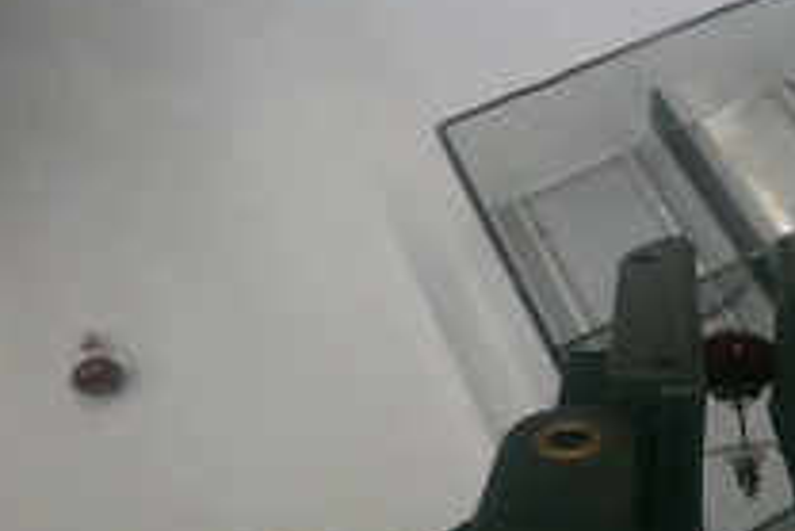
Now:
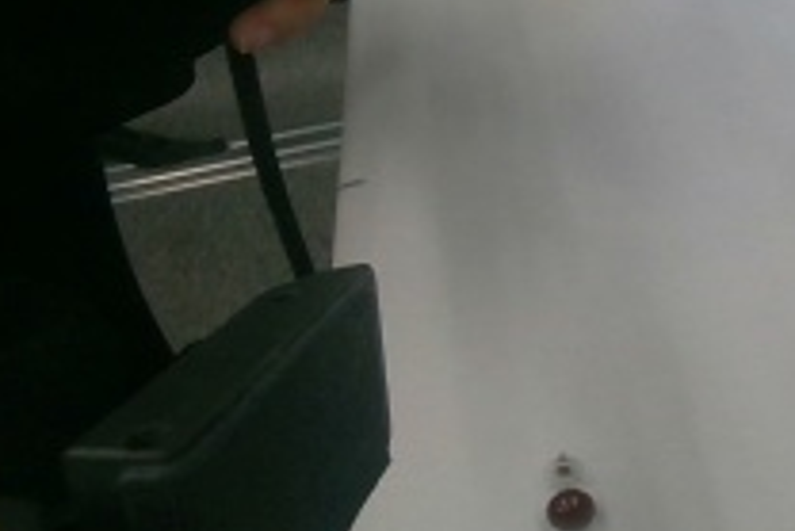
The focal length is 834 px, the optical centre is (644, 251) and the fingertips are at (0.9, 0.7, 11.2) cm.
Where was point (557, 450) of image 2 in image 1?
[84, 326]
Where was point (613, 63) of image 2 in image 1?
out of view
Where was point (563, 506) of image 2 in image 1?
[86, 373]
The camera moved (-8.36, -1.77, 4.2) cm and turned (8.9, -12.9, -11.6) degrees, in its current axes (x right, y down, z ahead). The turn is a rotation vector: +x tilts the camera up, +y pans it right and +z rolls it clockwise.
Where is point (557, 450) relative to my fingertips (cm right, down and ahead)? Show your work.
In image 1: (84, 326)
Lens distortion: small
Without the rotation = (84, 326) rotated by (-8.9, 12.9, 11.6) degrees = (302, 356)
Disparity in x = 302 − 557 = -255 px
Pixels from centre = 302 − 644 = -342 px
Depth = (focal length × move right − pixels from centre × move ahead) ÷ disparity = (834 × (-8.36) − (-342) × 4.2) ÷ (-255) = (-6972.24 − (-1436.4)) ÷ (-255) = -5535.84 ÷ (-255) = 21.7 cm
Right of the camera = (x − centre x) × depth ÷ focal length = (557 − 644) × 21.7 ÷ 834 = -2.3 cm
Down from the camera = (y − centre y) × depth ÷ focal length = (450 − 251) × 21.7 ÷ 834 = 5.2 cm
From the fingertips = (right, down, depth) − fingertips = (-2.3, 5.2, 21.7) − (0.9, 0.7, 11.2) = (-3.2, 4.5, 10.5) cm
Would closing now pinch that exact spot? no
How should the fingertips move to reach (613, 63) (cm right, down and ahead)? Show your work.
In image 1: out of view, so can't triangulate
Depth ≈ 31.0 cm
Right of the camera = (x − centre x) × depth ÷ focal length = (613 − 644) × 31.0 ÷ 834 = -1.2 cm
Down from the camera = (y − centre y) × depth ÷ focal length = (63 − 251) × 31.0 ÷ 834 = -7.0 cm
From the fingertips = (right, down, depth) − fingertips = (-1.2, -7.0, 31.0) − (0.9, 0.7, 11.2) = (-2.1, -7.7, 19.8) cm
Would closing now pinch that exact spot? no
